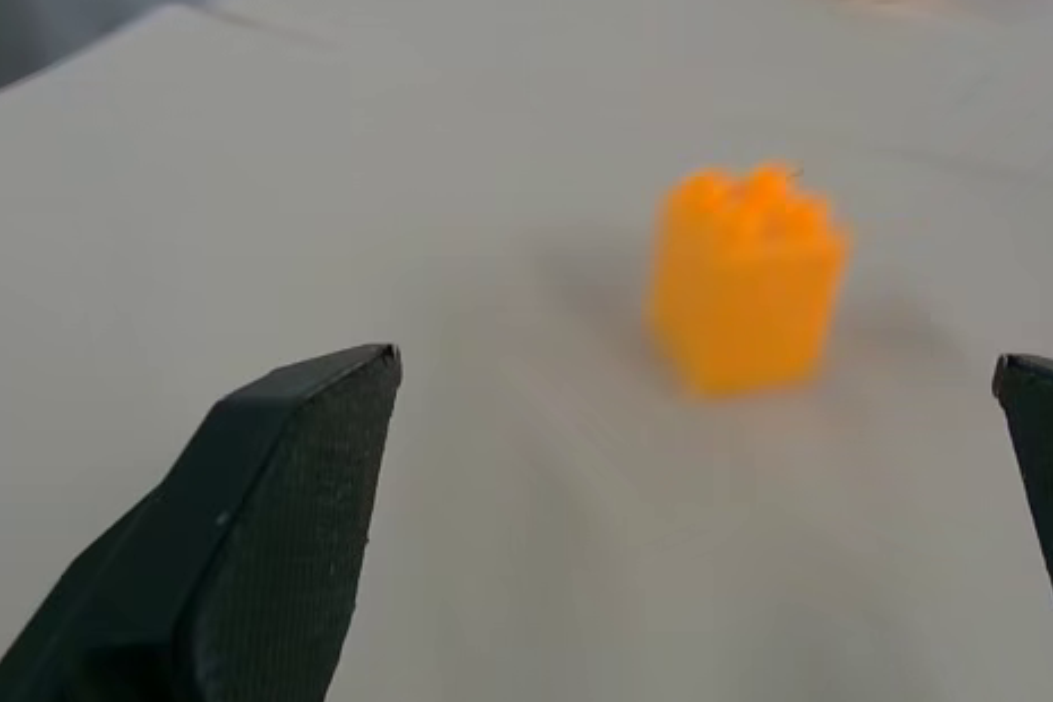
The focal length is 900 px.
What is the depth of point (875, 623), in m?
0.138
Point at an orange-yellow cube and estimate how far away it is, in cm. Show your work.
Position in the image: (748, 247)
Endpoints: (749, 173), (749, 388)
Span in the image = 388 - 173 = 215 px
Physical span ≈ 4.9 cm
Distance = focal length · physical span / span in the image = 900 · 4.9 / 215 = 20.5 cm
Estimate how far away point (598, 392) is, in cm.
18.8
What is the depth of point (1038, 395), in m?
0.094
